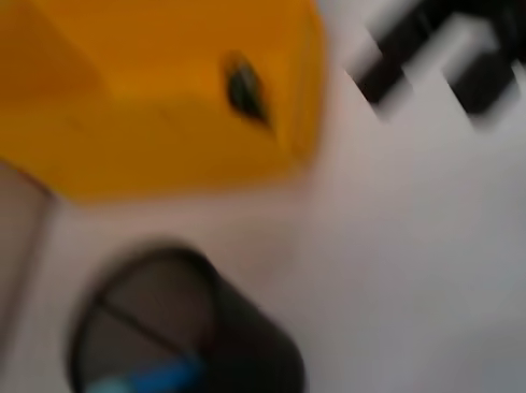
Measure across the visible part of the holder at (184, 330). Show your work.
Real size ≈ 9.4 cm
Edges: (77, 317), (269, 317)
Size in the image = 269 − 77 = 192 px
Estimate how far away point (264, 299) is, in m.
0.41
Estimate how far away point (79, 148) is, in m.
0.42
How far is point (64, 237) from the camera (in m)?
0.51
